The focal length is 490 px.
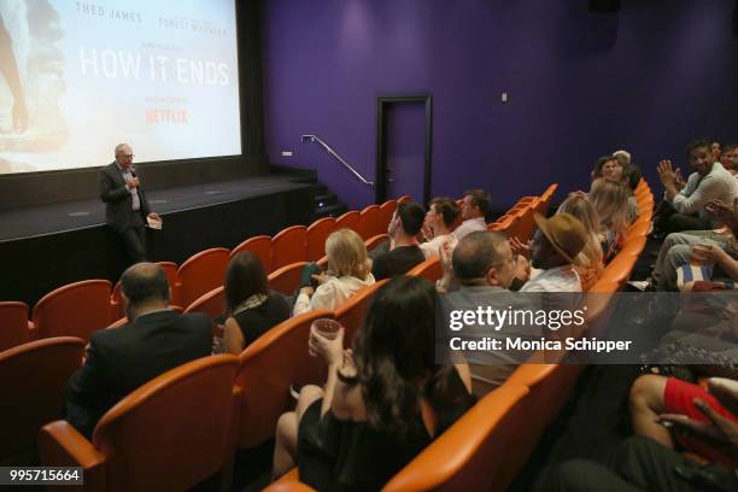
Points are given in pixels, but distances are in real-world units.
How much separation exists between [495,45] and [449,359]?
6.98 meters

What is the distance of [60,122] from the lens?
5.74m

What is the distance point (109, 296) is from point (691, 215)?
17.6ft

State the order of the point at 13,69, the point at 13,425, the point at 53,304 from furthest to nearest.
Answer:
the point at 13,69
the point at 53,304
the point at 13,425

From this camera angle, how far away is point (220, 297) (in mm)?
2598

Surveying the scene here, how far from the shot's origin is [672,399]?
5.44 feet

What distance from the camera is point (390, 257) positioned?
2.84 metres

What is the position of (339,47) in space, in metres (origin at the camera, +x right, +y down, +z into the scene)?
(-0.50, -3.38, 8.34)

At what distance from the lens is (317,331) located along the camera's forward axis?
1537 mm

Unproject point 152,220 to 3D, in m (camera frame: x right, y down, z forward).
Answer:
(-2.12, -0.25, 4.80)

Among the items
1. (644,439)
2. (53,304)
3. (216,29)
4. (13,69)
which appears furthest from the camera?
(216,29)

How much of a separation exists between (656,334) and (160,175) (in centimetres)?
653

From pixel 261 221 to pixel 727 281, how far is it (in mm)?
5167

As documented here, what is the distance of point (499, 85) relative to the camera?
736 cm

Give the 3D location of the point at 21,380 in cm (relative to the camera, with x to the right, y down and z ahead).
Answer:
(-133, 51, 187)

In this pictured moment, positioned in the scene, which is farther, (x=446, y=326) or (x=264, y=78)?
(x=264, y=78)

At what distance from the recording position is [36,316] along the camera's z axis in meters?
2.77

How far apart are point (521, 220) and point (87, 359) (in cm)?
355

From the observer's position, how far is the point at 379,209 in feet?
19.4

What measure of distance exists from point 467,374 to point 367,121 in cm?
736

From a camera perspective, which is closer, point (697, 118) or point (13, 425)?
point (13, 425)

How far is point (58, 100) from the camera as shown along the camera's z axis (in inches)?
223

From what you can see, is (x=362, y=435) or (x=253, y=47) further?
(x=253, y=47)
